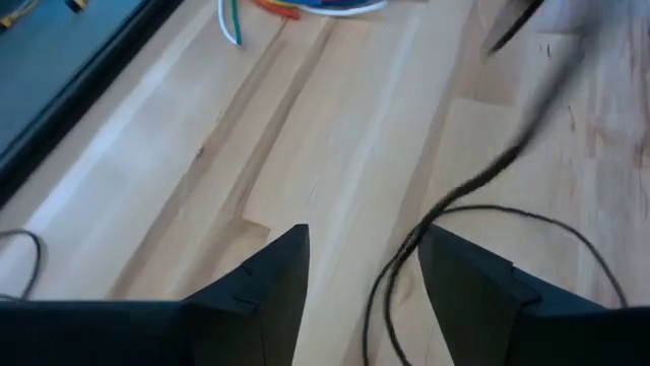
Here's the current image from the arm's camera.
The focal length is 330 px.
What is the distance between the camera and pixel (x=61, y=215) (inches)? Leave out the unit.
10.0
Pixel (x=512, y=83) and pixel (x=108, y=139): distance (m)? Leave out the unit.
0.336
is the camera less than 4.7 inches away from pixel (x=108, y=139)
no
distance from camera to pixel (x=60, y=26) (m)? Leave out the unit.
2.106
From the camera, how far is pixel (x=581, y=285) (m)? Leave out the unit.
0.174
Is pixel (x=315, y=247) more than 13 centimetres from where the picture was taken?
yes
